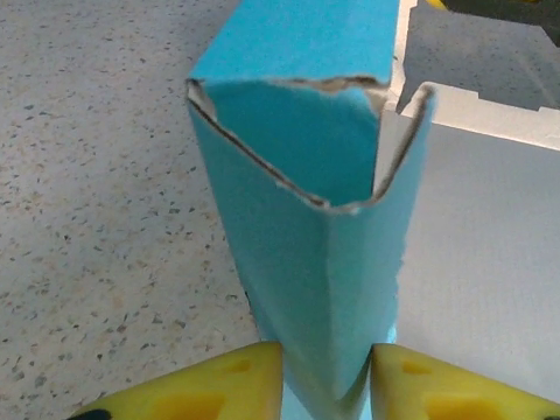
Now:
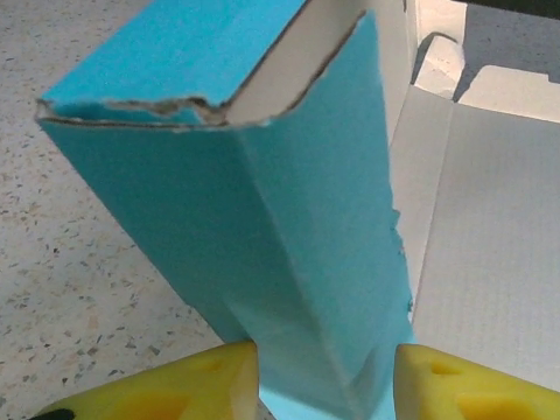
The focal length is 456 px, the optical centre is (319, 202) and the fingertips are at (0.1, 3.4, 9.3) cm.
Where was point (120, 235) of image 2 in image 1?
[129, 219]
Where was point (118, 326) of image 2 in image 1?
[142, 304]
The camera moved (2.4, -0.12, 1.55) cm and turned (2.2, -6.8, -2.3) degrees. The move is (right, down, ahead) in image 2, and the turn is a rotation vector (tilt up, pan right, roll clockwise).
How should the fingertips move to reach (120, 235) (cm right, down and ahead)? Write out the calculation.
Match in image 1: (129, 219)
Lens distortion: small
Without the rotation = (129, 219) rotated by (-2.2, 6.8, 2.3) degrees = (189, 229)
Disparity in x = 189 - 120 = 69 px
Pixels from centre = 189 - 319 = -130 px
Depth = (focal length · move right - pixels from centre · move ahead) / disparity = (456 · 2.4 - (-130) · 1.55) / 69 = (1094.4 - (-201.5)) / 69 = 1295.9 / 69 = 18.8 cm
Right of the camera = (x - centre x) · depth / focal length = (120 - 319) · 18.8 / 456 = -8.2 cm
Down from the camera = (y - centre y) · depth / focal length = (235 - 202) · 18.8 / 456 = 1.4 cm
From the fingertips = (right, down, depth) - fingertips = (-8.2, 1.4, 18.8) - (0.1, 3.4, 9.3) = (-8.3, -2.0, 9.5) cm
Between the fingers? no
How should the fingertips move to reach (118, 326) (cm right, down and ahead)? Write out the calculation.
Match in image 1: (142, 304)
Lens distortion: small
Without the rotation = (142, 304) rotated by (-2.2, 6.8, 2.3) degrees = (196, 312)
Disparity in x = 196 - 118 = 78 px
Pixels from centre = 196 - 319 = -123 px
Depth = (focal length · move right - pixels from centre · move ahead) / disparity = (456 · 2.4 - (-123) · 1.55) / 78 = (1094.4 - (-190.65)) / 78 = 1285.05 / 78 = 16.5 cm
Right of the camera = (x - centre x) · depth / focal length = (118 - 319) · 16.5 / 456 = -7.3 cm
Down from the camera = (y - centre y) · depth / focal length = (326 - 202) · 16.5 / 456 = 4.5 cm
From the fingertips = (right, down, depth) - fingertips = (-7.3, 4.5, 16.5) - (0.1, 3.4, 9.3) = (-7.4, 1.1, 7.2) cm
Between the fingers? no
